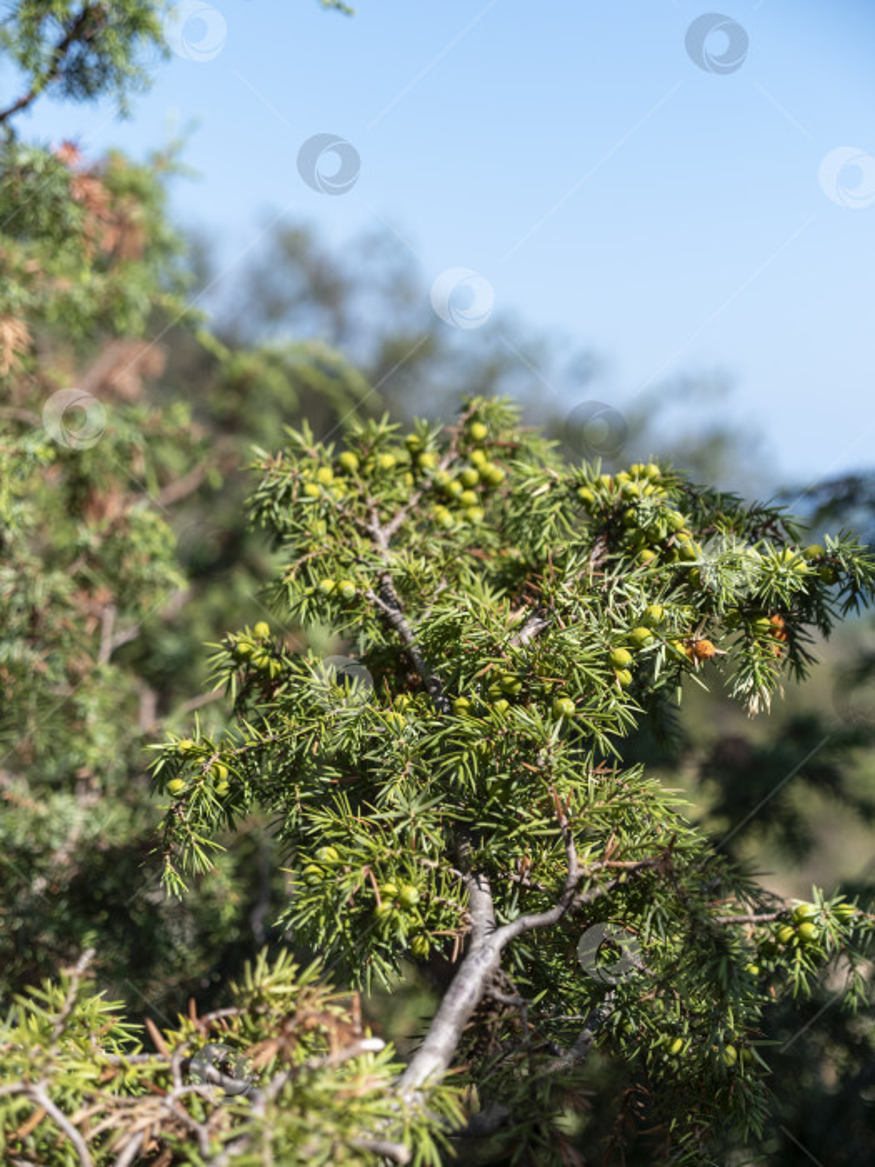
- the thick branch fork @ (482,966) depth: 61.4 centimeters
